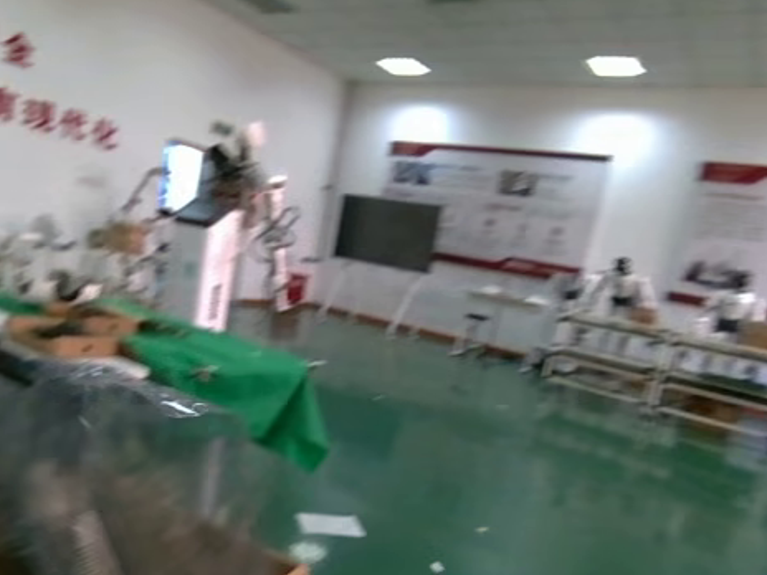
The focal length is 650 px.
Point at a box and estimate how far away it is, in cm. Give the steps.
Pixel: (22, 327)
Edge pixels: (6, 322), (113, 354)
Size in pixels = sqrt((113 - 6)^2 + (354 - 322)^2) = 112 px
Actual size ≈ 29.6 cm
Distance from the camera = focal length * actual size / size in pixels = 650 * 29.6 / 112 = 171.8 cm
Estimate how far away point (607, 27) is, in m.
6.253
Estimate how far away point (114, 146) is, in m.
7.281
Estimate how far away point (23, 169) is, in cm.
656.3
